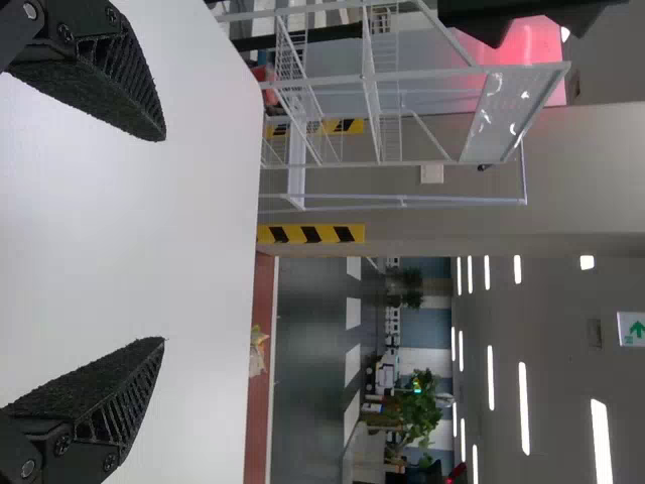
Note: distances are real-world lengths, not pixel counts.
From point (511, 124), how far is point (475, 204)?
59.4cm

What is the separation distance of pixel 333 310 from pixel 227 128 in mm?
5134

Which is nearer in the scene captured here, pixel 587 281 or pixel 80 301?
pixel 80 301

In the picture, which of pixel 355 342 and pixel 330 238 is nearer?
pixel 330 238

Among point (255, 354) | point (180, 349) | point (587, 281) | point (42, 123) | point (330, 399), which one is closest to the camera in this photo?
point (42, 123)

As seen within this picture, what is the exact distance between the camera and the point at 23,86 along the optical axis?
0.252 meters

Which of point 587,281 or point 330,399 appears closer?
point 587,281

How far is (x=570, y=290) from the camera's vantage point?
161.79 inches

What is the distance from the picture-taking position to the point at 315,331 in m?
4.504

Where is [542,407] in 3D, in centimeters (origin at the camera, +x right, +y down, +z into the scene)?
(282.5, 217.3, 501.2)

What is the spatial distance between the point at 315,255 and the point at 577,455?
3511mm

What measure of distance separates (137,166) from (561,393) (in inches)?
205.68

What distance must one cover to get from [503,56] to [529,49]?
0.456ft

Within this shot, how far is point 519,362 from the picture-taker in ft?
19.761

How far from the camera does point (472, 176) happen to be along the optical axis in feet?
6.821

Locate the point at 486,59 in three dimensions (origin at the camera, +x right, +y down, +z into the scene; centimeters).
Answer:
(93.8, -101.6, 223.9)

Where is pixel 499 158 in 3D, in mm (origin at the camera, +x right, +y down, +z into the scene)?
(742, -332, 1647)

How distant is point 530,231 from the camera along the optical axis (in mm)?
1967

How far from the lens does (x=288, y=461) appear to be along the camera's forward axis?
347.1 centimetres

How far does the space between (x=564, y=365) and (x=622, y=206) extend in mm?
3089

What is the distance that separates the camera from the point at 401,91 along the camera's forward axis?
76.28 inches

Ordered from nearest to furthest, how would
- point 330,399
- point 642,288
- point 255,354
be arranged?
point 255,354 → point 642,288 → point 330,399

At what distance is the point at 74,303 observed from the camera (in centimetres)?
28.8
